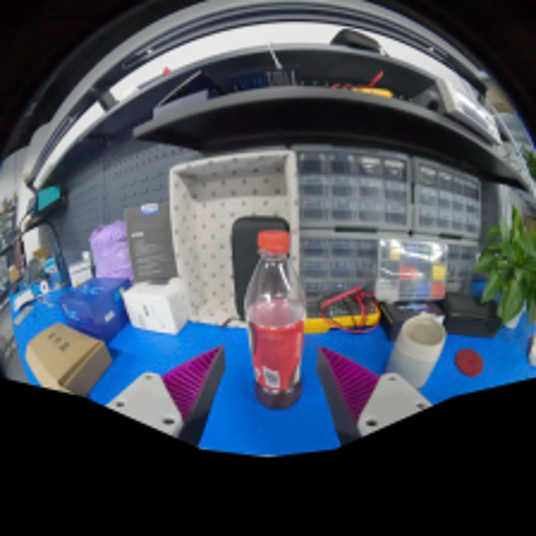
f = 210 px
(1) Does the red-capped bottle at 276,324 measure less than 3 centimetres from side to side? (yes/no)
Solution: no
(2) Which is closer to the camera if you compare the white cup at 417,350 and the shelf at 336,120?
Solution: white cup
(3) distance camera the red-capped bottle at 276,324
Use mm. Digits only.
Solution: 205
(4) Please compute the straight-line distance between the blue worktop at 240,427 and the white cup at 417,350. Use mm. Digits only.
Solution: 265
